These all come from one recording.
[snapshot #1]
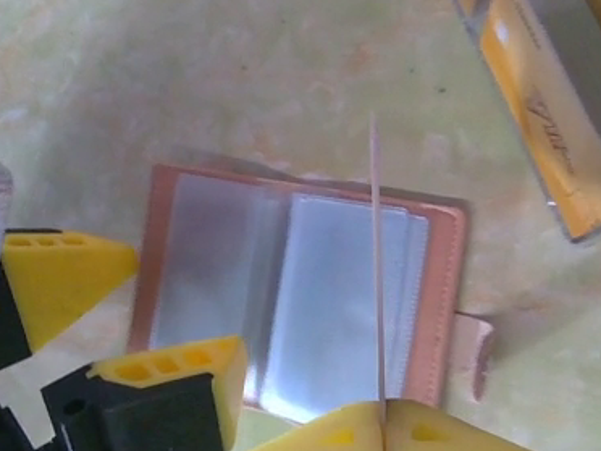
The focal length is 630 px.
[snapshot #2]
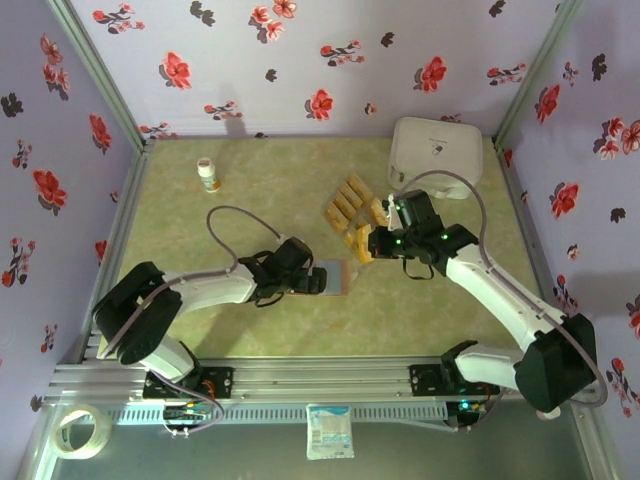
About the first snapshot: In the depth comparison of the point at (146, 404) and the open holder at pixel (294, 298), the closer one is the point at (146, 404).
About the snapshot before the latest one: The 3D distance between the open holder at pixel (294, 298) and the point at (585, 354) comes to 0.12m.
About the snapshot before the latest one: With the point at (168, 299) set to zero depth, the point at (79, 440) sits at -0.14m.
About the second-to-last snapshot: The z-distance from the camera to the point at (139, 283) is 0.35m.
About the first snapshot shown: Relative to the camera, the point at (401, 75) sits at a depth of 0.26m.
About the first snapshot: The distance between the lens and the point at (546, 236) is 0.23m.
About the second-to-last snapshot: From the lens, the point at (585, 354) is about 0.22m away.
